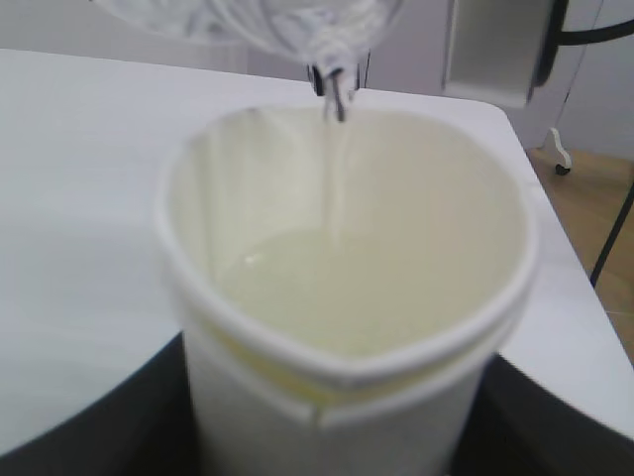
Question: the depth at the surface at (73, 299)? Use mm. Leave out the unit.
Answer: 247

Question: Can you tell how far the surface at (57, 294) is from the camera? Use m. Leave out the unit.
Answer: 0.250

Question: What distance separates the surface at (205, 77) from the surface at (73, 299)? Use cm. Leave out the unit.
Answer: 32.5

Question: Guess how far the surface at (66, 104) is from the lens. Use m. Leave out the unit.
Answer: 0.434

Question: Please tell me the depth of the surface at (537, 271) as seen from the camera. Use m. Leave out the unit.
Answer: 0.281

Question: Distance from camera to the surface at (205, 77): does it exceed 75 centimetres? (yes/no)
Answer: no

